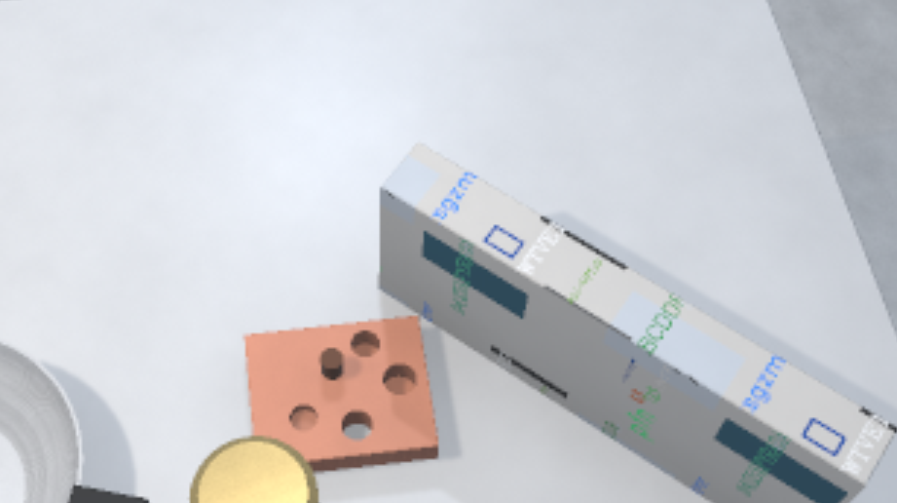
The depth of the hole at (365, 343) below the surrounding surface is 0.016 m.
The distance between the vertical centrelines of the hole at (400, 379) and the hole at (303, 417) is 0.053 m.
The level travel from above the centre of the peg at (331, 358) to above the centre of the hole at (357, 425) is 0.033 m.
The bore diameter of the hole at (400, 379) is 0.018 m.
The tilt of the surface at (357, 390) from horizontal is 1 degree.
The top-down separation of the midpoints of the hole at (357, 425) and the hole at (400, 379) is 0.033 m.
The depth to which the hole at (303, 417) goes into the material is 0.007 m.
